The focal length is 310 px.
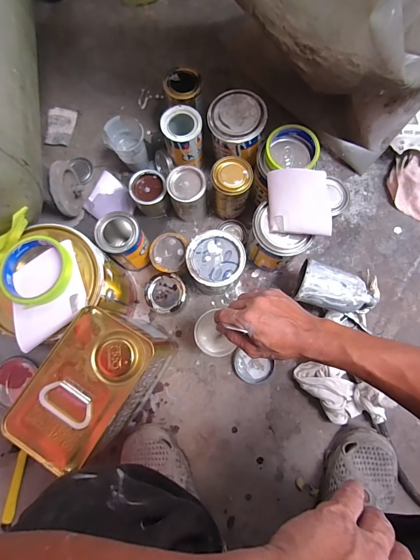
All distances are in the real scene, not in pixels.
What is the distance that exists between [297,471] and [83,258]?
0.52m

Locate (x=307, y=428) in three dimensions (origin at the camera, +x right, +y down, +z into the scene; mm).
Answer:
(182, 277, 581)

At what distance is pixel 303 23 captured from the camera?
394 millimetres

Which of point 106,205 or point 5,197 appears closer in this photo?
point 5,197

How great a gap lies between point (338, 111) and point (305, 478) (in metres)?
0.78

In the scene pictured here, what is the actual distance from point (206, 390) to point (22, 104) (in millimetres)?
539

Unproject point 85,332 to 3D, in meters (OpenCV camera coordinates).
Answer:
(-0.149, 0.062, 0.372)

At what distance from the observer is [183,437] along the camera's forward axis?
58.3cm

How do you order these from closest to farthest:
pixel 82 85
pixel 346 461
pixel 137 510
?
1. pixel 137 510
2. pixel 346 461
3. pixel 82 85

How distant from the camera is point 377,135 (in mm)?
619

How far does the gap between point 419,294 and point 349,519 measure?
57.9 centimetres

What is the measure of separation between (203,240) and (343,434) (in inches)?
17.18

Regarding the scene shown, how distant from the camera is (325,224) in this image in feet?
1.55

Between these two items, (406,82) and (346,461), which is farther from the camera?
(346,461)

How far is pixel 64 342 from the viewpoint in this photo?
37.0cm

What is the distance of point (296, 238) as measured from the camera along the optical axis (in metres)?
0.51

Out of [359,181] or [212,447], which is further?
[359,181]

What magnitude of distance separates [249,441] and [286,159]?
0.52m

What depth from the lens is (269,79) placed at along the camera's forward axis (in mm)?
714

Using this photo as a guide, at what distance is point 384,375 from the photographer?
1.052 feet

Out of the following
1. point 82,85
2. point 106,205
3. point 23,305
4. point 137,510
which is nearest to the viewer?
point 137,510

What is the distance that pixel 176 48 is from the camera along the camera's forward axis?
0.75 meters

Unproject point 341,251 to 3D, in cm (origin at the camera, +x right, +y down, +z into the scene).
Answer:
(28.0, -6.2, 64.7)
